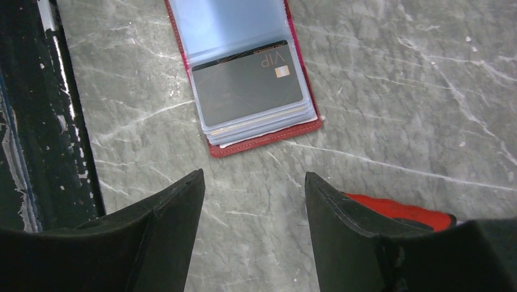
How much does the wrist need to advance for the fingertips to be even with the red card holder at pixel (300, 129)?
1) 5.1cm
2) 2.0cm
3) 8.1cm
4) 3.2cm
3) 8.1cm
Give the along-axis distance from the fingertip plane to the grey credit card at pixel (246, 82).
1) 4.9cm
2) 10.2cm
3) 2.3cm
2) 10.2cm
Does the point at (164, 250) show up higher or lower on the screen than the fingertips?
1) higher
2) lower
2) lower
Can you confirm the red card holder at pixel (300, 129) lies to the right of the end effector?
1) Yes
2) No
1) Yes
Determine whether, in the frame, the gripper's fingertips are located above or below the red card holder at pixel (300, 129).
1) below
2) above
1) below
